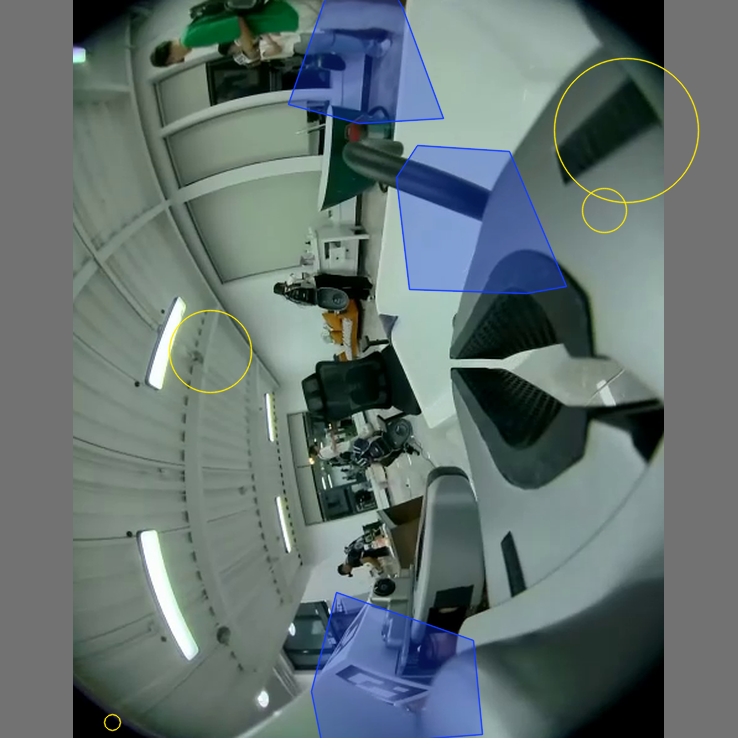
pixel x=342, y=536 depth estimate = 419 cm.
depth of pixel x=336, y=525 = 431 cm.
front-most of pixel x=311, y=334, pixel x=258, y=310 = Pixel x=258, y=310.
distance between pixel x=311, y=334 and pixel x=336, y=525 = 529 cm.
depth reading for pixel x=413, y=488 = 276 cm.
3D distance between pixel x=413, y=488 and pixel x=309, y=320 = 399 cm.
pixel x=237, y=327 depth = 358 cm.
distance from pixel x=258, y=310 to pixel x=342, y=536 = 618 cm.
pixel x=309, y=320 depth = 411 cm.
